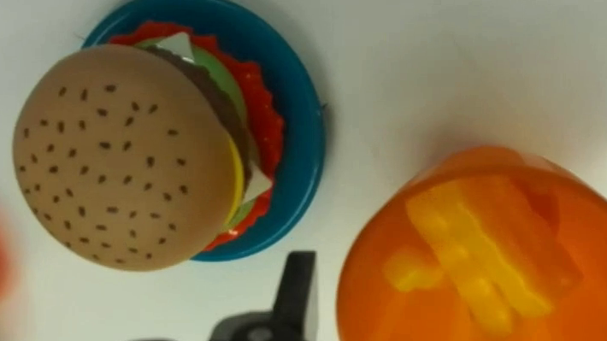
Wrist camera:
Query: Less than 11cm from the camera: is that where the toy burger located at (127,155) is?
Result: no
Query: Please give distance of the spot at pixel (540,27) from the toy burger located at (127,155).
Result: Approximately 13.3cm.
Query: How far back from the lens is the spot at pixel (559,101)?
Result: It's 20.4cm away.
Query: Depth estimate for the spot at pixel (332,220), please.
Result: The camera is 23.5cm from the spot at pixel (332,220).
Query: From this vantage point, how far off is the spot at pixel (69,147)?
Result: The depth is 17.5cm.
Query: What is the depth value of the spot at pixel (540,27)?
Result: About 19.9cm from the camera.
